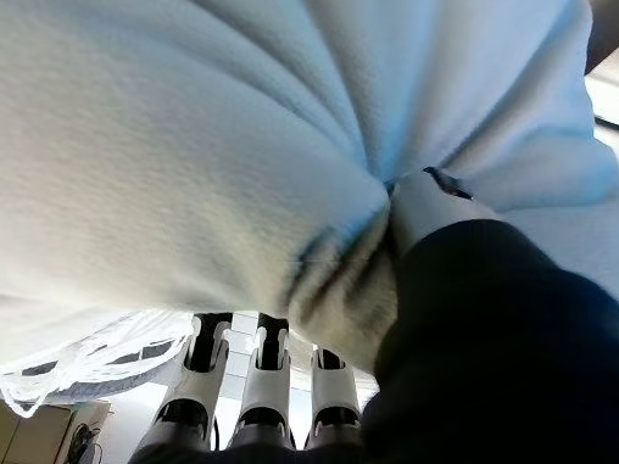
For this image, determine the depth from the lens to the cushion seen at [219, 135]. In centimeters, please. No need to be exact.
Roughly 7 centimeters.
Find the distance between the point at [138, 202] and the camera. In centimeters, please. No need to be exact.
Depth: 7 centimeters.
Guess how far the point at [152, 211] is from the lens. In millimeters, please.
Approximately 75 millimeters.
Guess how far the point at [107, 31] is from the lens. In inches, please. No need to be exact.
Its depth is about 3 inches.
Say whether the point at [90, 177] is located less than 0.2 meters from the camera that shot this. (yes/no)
yes
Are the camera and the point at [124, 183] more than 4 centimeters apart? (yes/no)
yes
